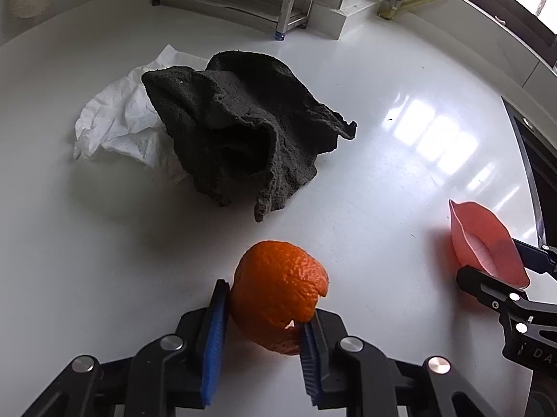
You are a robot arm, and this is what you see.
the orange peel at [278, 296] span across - 0.032 meters
